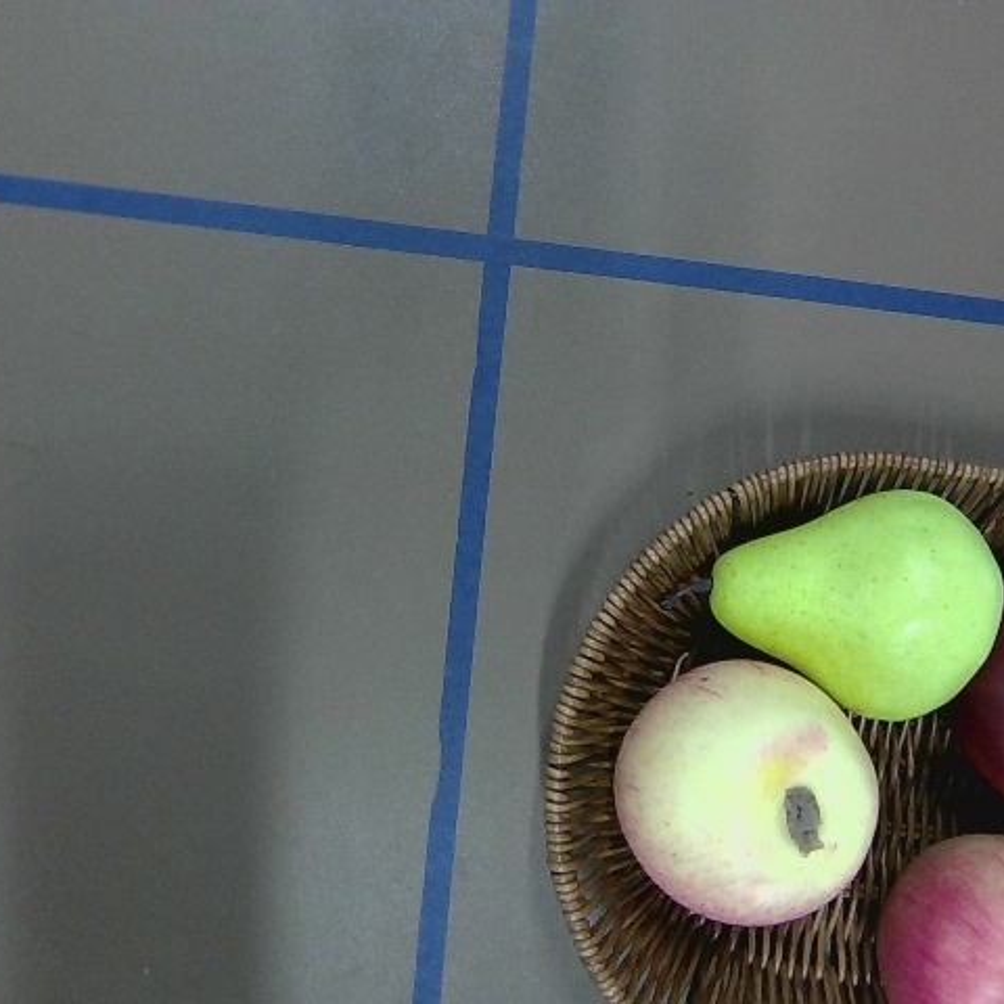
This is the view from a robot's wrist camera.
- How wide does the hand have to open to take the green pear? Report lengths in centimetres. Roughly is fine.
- Approximately 8 cm.
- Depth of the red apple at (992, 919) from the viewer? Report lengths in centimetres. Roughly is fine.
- Approximately 29 cm.
